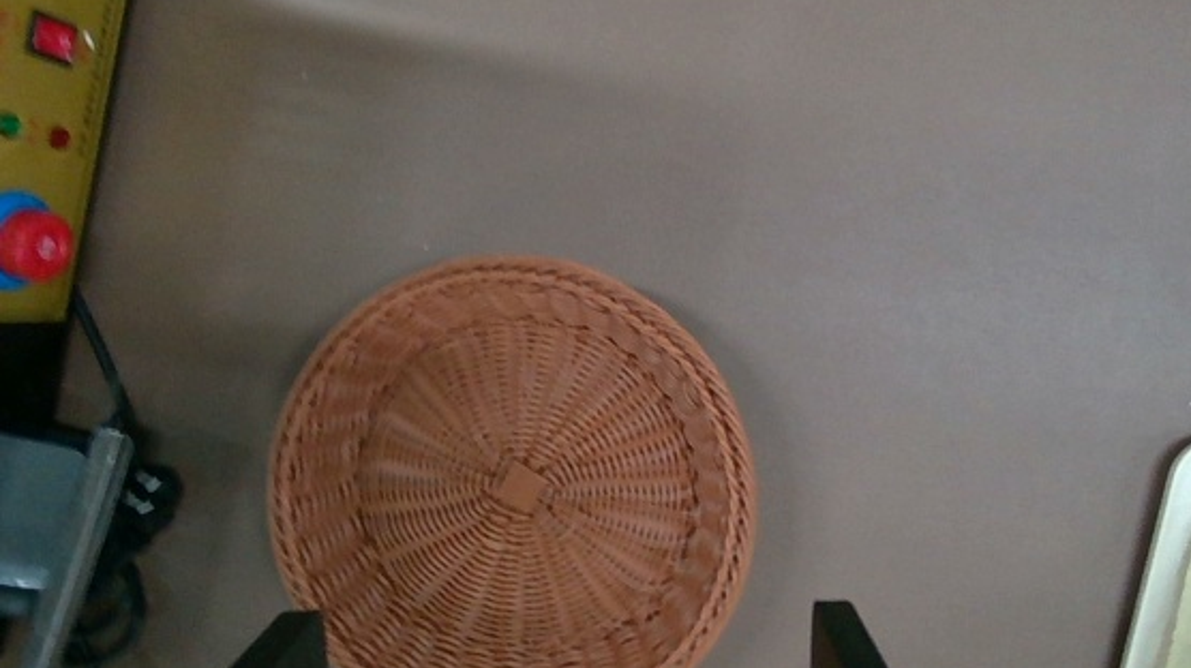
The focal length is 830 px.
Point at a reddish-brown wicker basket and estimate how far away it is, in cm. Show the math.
Location: (517, 484)
Endpoints: (270, 499), (755, 499)
Apparent size = 755 − 270 = 485 px
Real size ≈ 29.0 cm
Depth = focal length × real size / apparent size = 830 × 29.0 / 485 = 49.6 cm
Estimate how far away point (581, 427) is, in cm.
52.6
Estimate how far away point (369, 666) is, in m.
0.504
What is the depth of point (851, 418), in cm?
54.0
